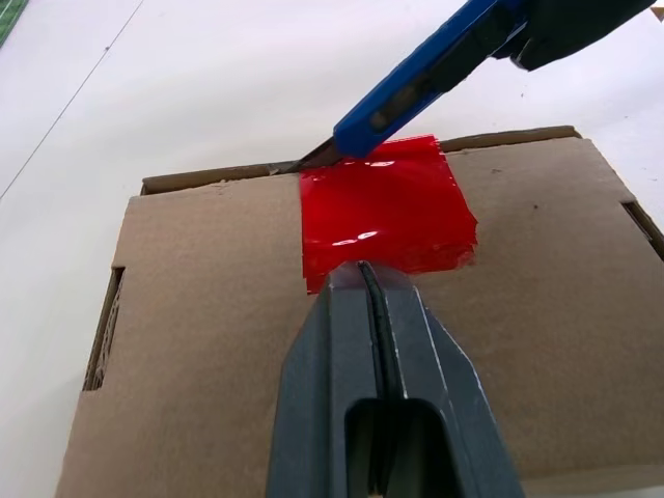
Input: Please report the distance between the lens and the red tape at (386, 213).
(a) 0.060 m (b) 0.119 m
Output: b
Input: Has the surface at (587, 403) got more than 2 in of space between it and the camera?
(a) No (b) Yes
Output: b
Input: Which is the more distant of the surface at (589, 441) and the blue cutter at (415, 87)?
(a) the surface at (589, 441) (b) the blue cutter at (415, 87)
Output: b
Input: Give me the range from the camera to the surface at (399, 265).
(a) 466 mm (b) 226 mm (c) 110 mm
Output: c
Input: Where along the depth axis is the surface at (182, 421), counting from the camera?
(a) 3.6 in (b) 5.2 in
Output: a
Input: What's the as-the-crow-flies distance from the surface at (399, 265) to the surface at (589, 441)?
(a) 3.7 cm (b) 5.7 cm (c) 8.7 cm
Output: b
